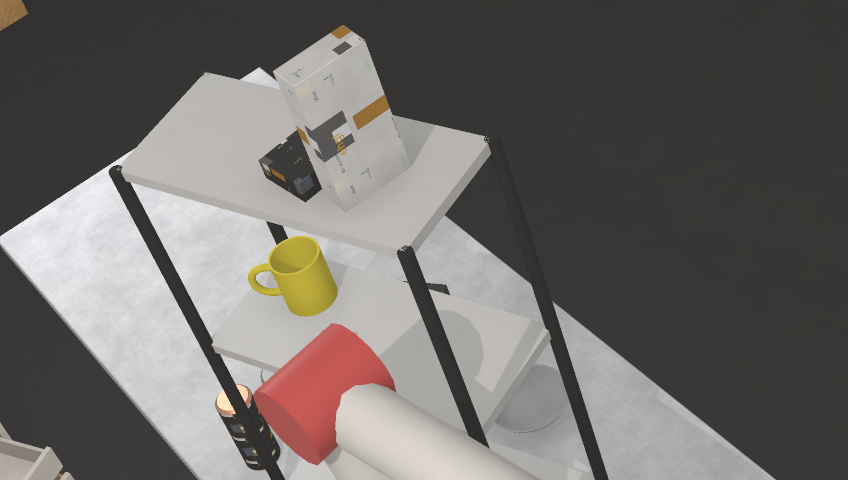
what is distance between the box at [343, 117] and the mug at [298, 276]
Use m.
0.41
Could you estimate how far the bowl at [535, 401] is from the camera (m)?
2.45
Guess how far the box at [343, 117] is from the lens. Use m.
1.82
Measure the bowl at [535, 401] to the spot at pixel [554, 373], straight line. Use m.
0.05
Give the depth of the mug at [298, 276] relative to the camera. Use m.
2.18
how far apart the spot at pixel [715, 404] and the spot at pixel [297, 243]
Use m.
1.56
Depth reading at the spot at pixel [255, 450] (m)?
2.39
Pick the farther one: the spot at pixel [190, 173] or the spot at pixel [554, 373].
spot at pixel [554, 373]
